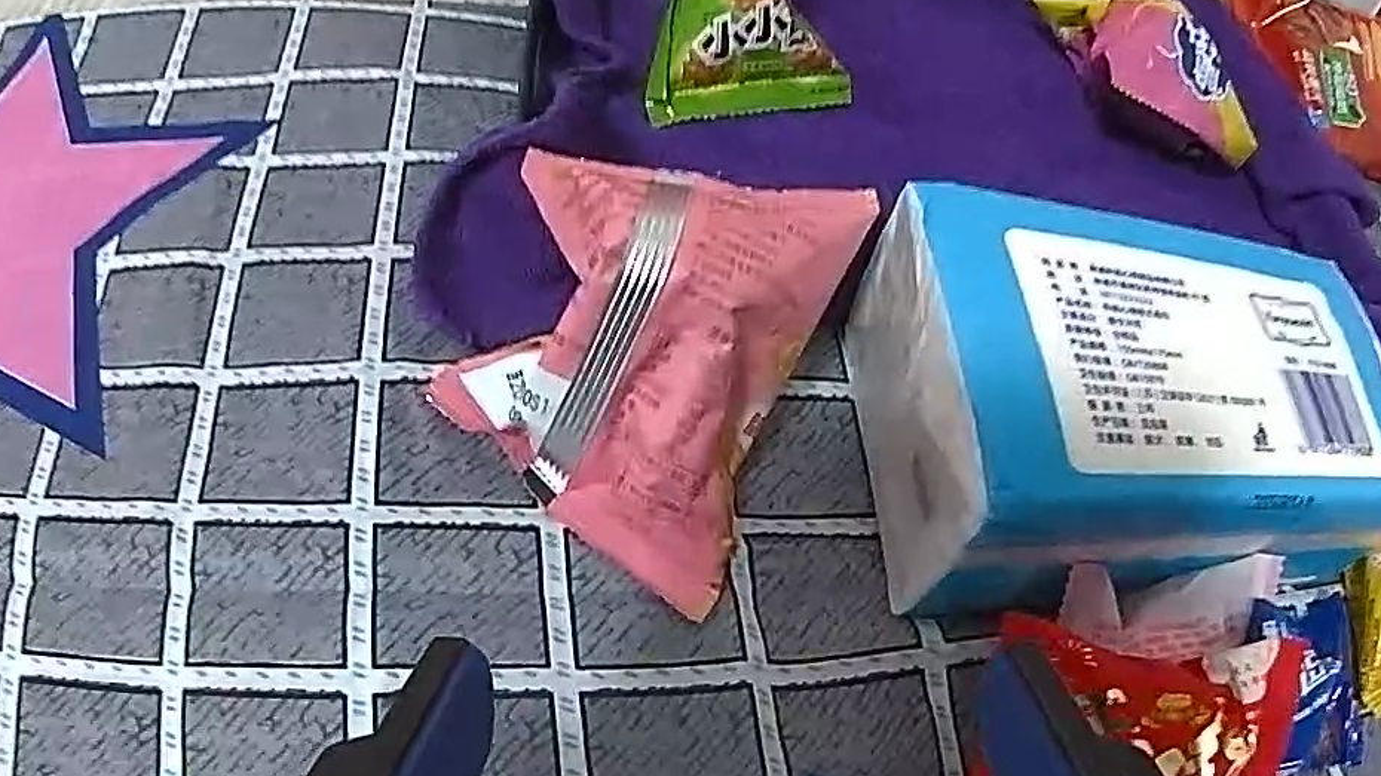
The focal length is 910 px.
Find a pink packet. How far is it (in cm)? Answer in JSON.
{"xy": [664, 356], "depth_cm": 18.1}
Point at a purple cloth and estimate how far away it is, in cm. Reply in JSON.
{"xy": [931, 89], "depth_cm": 32.7}
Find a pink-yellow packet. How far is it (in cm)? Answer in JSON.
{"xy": [1169, 60], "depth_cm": 30.4}
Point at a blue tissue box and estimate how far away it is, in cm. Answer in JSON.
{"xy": [1139, 371], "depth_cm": 19.0}
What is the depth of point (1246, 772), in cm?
15.8
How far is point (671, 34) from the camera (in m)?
0.276
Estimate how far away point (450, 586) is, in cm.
18.6
